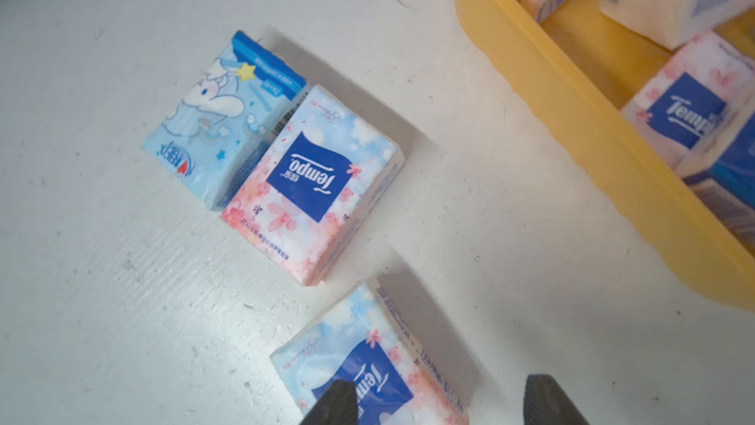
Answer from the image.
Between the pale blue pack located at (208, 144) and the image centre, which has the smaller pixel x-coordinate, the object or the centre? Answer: the object
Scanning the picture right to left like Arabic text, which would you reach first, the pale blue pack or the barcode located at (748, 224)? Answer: the barcode
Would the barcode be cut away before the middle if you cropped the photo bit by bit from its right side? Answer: yes
